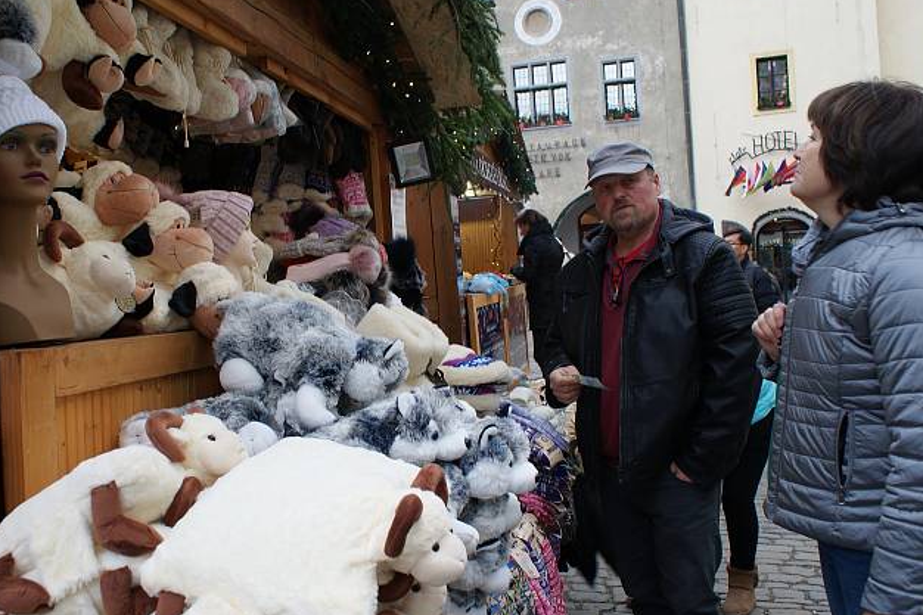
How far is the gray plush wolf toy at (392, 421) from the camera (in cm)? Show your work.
Edges: (309, 434), (477, 419)
Physical size: about 40.0 cm
Apparent size = sqrt((477 - 309)^2 + (434 - 419)^2) = 169 px
Focal length: about 810 px
Depth = focal length * physical size / apparent size = 810 * 40.0 / 169 = 191.7 cm
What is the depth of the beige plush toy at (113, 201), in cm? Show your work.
Edges: (72, 227), (145, 176)
Physical size: about 24.6 cm
Apparent size = sqrt((145 - 72)^2 + (227 - 176)^2) = 89 px
Depth = focal length * physical size / apparent size = 810 * 24.6 / 89 = 223.9 cm
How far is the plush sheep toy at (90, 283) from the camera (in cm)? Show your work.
Edges: (61, 244), (101, 336)
Physical size: about 24.9 cm
Apparent size = sqrt((101 - 61)^2 + (336 - 244)^2) = 100 px
Depth = focal length * physical size / apparent size = 810 * 24.9 / 100 = 201.7 cm
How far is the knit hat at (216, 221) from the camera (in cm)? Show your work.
Edges: (177, 201), (253, 201)
Physical size: about 24.7 cm
Apparent size = 253 - 177 = 76 px
Depth = focal length * physical size / apparent size = 810 * 24.7 / 76 = 263.2 cm
